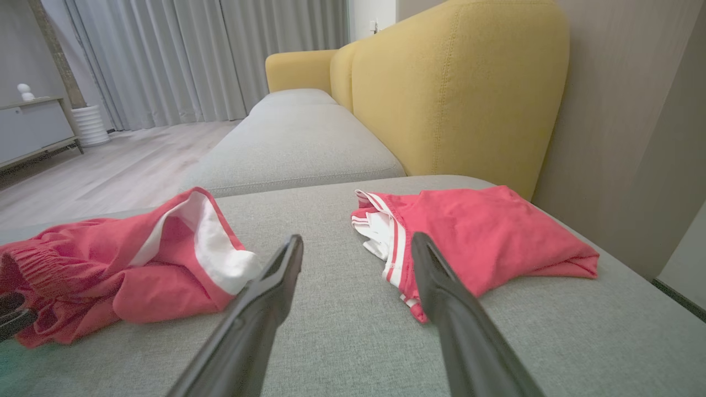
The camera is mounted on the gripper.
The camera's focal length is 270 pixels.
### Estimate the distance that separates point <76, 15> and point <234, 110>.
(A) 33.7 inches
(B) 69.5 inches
B

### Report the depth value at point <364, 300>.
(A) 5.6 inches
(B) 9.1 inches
B

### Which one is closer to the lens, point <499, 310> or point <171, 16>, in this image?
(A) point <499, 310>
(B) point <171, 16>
A

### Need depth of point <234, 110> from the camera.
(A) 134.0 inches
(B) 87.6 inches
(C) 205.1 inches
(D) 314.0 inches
A

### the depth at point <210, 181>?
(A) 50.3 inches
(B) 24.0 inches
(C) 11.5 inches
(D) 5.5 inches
B

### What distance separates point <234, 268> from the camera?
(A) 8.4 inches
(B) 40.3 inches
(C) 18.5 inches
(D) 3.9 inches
A

